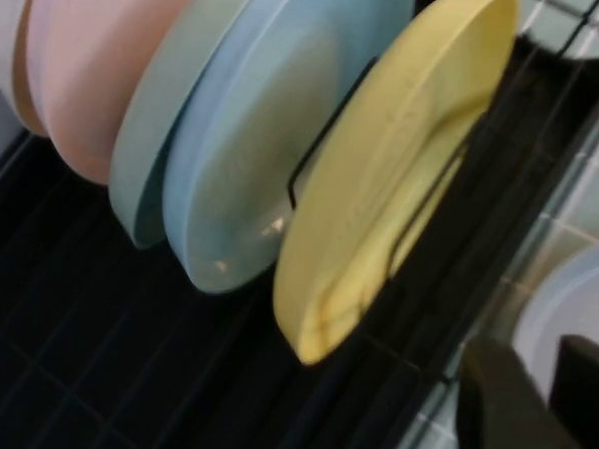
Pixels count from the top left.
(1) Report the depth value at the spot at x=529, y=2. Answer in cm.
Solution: Around 44.8 centimeters.
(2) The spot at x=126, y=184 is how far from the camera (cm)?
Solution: That's 26.3 centimeters.
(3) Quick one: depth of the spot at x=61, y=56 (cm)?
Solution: Depth: 28.1 centimeters.
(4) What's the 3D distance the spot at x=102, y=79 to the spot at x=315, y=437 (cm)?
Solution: Roughly 22.7 centimeters in a straight line.
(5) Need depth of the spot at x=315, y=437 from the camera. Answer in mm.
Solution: Somewhere near 355 millimeters.
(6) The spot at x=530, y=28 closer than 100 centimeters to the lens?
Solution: Yes.
